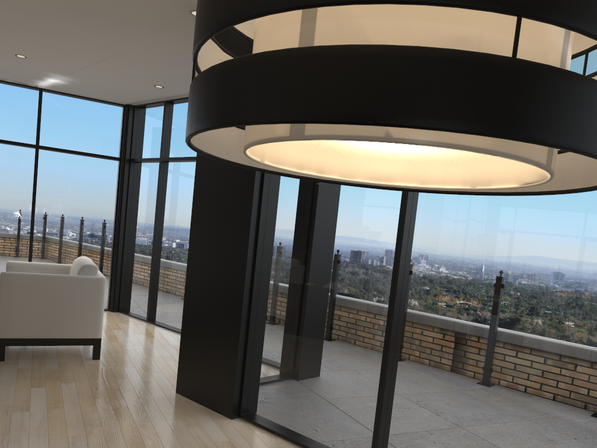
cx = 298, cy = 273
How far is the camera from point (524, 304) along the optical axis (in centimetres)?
237

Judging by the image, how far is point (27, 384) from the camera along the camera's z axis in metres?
3.80

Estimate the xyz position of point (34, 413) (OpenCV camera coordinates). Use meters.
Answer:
(-1.68, 0.89, 3.28)

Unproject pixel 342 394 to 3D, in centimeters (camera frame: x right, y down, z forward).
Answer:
(26, 72, 305)

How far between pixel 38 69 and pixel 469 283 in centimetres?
509

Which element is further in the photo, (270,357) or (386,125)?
(270,357)

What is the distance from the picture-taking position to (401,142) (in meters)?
0.49

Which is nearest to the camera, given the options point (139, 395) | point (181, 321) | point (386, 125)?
point (386, 125)

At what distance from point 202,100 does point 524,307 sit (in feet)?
7.16

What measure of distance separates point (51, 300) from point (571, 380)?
3.93 metres

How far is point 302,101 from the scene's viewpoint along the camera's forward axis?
44 cm

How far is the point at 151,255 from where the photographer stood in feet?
21.4

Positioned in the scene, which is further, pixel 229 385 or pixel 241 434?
pixel 229 385

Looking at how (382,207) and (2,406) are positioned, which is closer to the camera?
(382,207)

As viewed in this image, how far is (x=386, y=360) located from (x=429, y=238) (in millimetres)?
693

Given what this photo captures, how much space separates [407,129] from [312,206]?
2.74 meters

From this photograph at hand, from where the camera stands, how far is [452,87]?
1.36 ft

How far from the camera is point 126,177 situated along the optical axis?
22.2ft

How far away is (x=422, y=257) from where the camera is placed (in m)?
2.71

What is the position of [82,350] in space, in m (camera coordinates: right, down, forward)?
(-2.04, 0.73, 4.85)

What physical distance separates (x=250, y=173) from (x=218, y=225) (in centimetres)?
46

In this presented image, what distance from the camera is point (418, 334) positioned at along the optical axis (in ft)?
8.93

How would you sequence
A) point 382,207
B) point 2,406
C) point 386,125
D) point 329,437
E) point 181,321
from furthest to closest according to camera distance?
point 181,321
point 2,406
point 329,437
point 382,207
point 386,125
